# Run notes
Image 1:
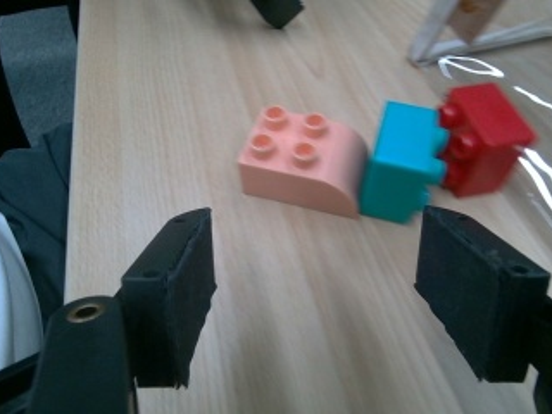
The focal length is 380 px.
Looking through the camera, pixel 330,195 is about 5.5 inches away.
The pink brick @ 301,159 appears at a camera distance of 5.3 inches.
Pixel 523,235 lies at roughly 5.5 inches from the camera.
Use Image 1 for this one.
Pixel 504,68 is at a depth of 7.7 inches.
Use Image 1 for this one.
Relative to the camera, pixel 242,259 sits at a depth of 5.5 inches.
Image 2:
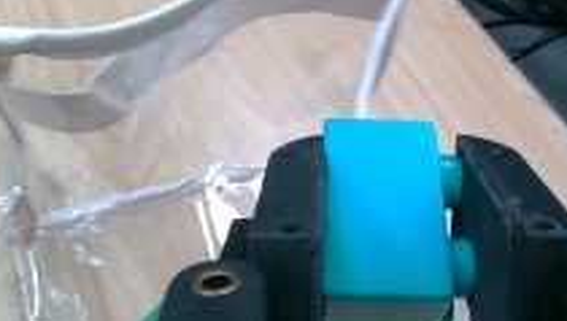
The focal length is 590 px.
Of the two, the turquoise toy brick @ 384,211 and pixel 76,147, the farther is pixel 76,147.
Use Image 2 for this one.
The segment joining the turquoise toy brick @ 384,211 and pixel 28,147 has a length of 13.1 inches.
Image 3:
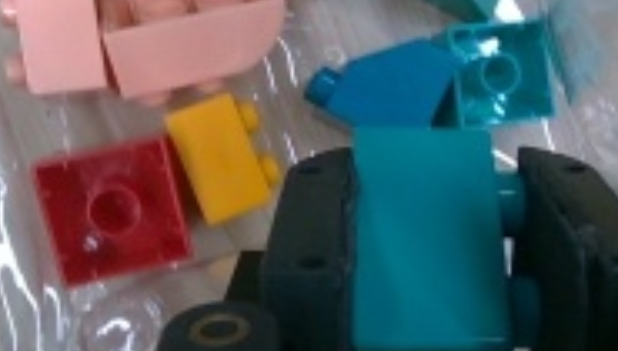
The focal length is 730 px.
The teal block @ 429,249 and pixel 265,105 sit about 5.6 inches from each other.
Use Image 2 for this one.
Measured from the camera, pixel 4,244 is 13.2 inches away.
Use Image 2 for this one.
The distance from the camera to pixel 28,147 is 14.8 inches.
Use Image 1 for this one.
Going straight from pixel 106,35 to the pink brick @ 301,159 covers 6.6 inches.
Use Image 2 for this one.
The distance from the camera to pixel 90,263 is 13.3 inches.
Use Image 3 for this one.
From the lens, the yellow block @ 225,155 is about 7.8 inches away.
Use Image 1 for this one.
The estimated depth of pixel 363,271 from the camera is 5.3 inches.
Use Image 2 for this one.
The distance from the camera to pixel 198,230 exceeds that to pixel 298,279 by 11.3 inches.
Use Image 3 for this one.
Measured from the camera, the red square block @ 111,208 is 8.1 inches away.
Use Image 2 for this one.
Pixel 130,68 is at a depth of 8.2 inches.
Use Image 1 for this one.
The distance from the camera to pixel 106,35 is 8.9 inches.
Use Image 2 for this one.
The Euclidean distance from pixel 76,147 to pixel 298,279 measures 13.3 inches.
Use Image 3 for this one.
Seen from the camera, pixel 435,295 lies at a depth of 3.6 inches.
